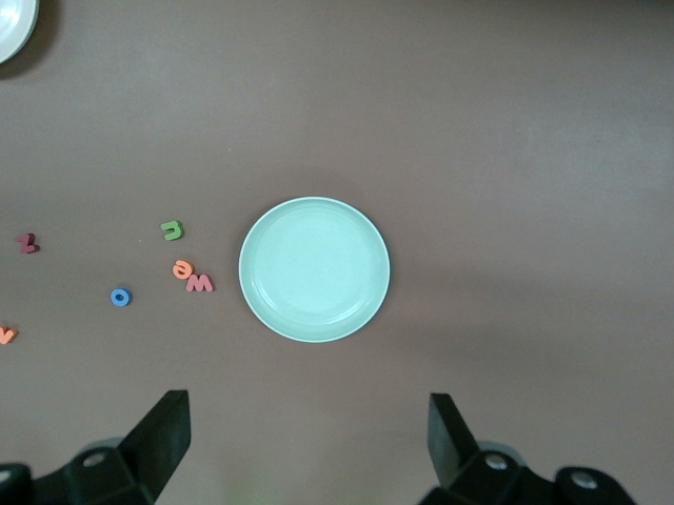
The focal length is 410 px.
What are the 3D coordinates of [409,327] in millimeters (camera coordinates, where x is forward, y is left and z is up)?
(583, -99, -105)

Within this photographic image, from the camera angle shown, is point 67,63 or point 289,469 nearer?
point 67,63

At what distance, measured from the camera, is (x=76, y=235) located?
1.814ft

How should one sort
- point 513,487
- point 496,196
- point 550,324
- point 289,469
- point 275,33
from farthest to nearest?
point 289,469 > point 550,324 > point 496,196 > point 275,33 > point 513,487

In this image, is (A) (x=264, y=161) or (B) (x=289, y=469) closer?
(A) (x=264, y=161)

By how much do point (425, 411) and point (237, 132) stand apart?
0.482 m

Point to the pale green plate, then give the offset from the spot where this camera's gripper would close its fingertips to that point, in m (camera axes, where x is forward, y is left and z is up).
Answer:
(314, 269), offset (0.396, 0.024, 0.038)

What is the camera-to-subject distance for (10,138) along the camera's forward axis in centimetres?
52.6

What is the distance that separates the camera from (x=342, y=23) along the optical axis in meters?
0.499

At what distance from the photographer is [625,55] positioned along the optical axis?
508 mm

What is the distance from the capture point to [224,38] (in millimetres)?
502

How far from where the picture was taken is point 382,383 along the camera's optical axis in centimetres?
60.1

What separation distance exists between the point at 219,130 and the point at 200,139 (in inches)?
1.08

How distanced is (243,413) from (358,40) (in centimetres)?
54.5

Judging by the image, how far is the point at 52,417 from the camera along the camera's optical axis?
2.008 ft

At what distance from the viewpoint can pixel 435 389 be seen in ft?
1.979

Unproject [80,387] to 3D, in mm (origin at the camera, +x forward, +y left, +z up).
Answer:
(602, 386, -200)

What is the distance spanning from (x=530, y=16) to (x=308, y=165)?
0.331 m
